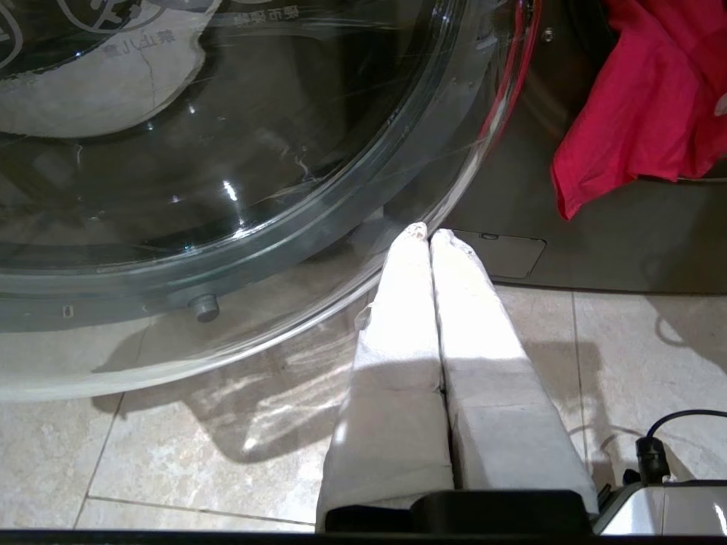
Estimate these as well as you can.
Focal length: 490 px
[INFO] the point at (544, 154) camera range: 54.7 cm
[INFO] sensor-to-point at (657, 110) distance: 47.3 cm
[INFO] 3D distance between the point at (544, 154) and the point at (681, 149): 13.4 cm
[INFO] depth to the point at (234, 486): 67.2 cm
[INFO] line length the point at (234, 486) to the point at (600, 460): 50.5 cm
[INFO] the point at (681, 149) camera range: 49.1 cm
